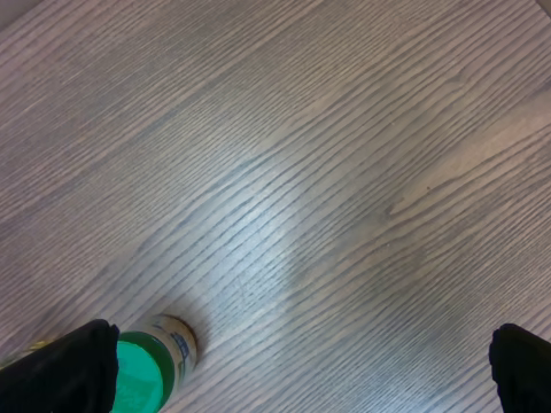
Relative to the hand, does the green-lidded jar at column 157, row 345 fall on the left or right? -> left
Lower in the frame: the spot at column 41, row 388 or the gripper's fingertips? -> The spot at column 41, row 388 is lower in the frame.
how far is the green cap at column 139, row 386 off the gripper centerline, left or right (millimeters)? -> 124 mm left, more or less.
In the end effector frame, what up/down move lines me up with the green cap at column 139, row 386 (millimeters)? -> Nudge it 155 mm down.
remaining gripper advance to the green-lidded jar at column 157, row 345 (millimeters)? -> Roughly 136 mm.
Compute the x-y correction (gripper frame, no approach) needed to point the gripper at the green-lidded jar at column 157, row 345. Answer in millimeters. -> Move the gripper 117 mm left and 140 mm down.
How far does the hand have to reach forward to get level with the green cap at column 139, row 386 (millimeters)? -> 113 mm in the pointing direction.
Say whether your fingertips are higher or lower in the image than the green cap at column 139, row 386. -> In the image, the fingertips appear higher than the green cap at column 139, row 386.
